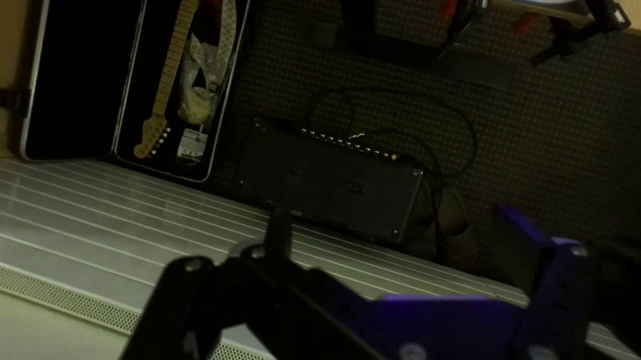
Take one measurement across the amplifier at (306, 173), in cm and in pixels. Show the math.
Actual size ≈ 47.2 cm
Opposite edges: (243, 155), (413, 205)
Size in the image = √((413 − 243)² + (205 − 155)²) = 177 px
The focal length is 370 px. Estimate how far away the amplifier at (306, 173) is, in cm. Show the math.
Depth = focal length × actual size ÷ size in the image = 370 × 47.2 ÷ 177 = 98.7 cm
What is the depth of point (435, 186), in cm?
127.1
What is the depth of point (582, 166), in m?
1.207
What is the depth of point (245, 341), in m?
0.494
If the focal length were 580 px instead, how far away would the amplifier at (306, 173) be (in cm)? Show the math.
Depth = focal length × actual size ÷ size in the image = 580 × 47.2 ÷ 177 = 154.7 cm
